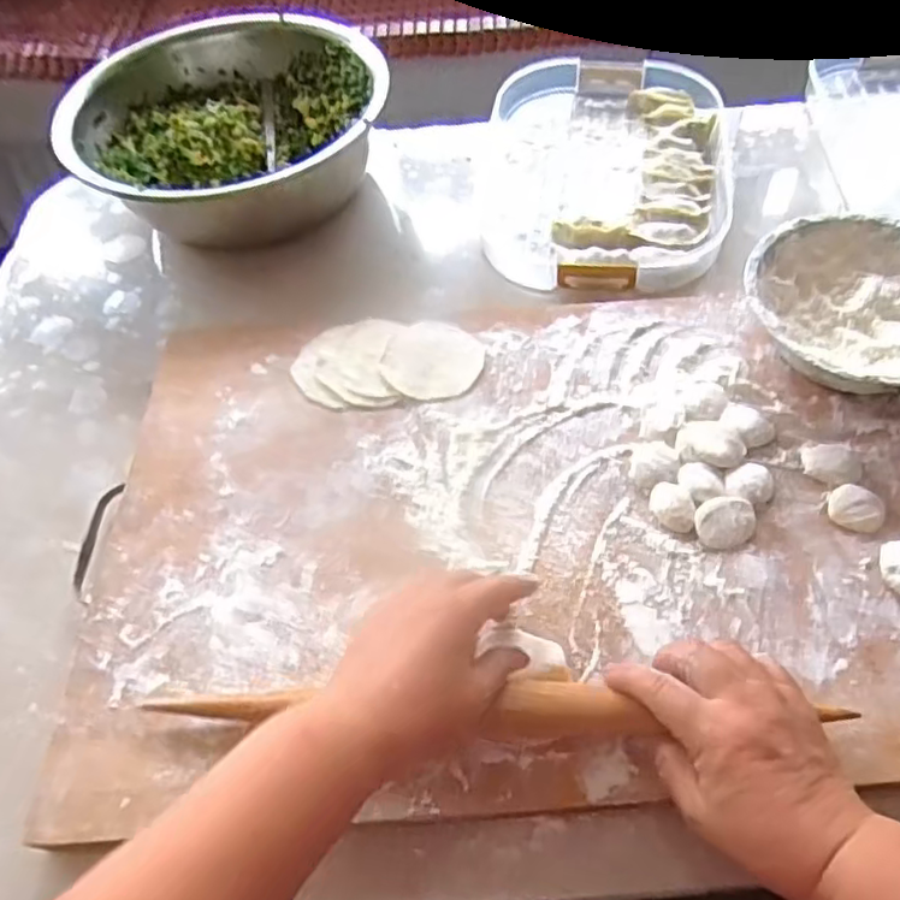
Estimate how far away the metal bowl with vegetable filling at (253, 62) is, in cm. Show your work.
Edges: (49, 128), (373, 128)
Real span ~ 29.9 cm
Apparent span = 373 - 49 = 324 px
Focal length ~ 740 px
Distance = focal length * real span / apparent span = 740 * 29.9 / 324 = 68.3 cm
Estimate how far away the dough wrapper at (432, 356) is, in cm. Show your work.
Edges: (379, 362), (485, 362)
Real span ~ 7.9 cm
Apparent span = 485 - 379 = 106 px
Distance = focal length * real span / apparent span = 740 * 7.9 / 106 = 55.2 cm
